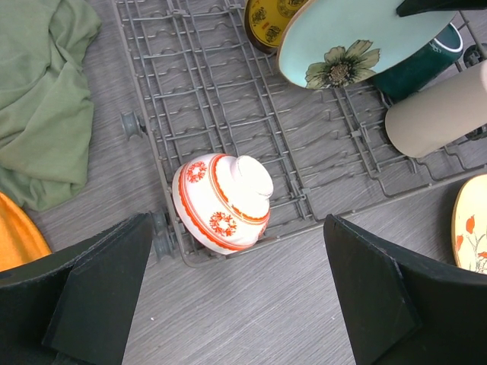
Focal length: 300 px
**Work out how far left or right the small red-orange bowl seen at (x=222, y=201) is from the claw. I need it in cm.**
Best guess: 1.5 cm to the left.

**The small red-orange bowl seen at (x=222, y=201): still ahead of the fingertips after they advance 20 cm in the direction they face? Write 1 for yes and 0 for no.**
0

